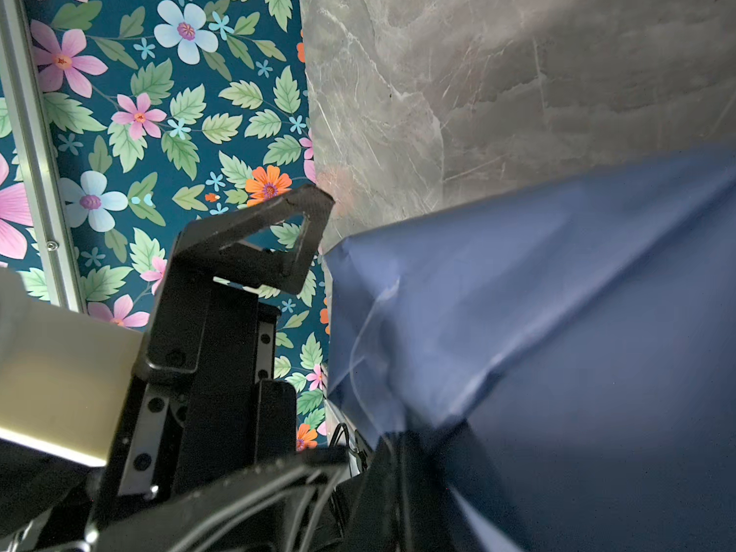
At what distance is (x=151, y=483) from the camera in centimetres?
13.6

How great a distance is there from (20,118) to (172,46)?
22.8 centimetres

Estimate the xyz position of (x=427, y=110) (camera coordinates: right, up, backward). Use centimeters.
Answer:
(5.3, 13.5, -27.5)

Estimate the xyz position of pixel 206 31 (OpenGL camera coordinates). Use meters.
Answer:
(-0.274, 0.396, -0.574)

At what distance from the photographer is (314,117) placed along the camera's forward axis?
0.561 m

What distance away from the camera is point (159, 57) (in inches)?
21.97

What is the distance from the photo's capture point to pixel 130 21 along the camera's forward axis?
53.6 centimetres

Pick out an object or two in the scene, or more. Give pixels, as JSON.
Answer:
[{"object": "paper", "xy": [567, 333]}]

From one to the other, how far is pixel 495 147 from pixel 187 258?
0.640ft

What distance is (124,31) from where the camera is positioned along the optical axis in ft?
1.755

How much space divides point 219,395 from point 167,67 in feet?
2.011

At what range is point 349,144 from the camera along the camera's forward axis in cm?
44.3

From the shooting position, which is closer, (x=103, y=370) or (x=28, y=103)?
(x=103, y=370)

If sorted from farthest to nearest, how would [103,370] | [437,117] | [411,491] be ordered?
[437,117], [103,370], [411,491]

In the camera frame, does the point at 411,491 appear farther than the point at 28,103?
No

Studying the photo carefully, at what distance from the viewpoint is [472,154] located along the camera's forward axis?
0.234 metres

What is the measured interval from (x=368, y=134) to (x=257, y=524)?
35.7 cm

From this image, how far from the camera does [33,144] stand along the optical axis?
499 millimetres
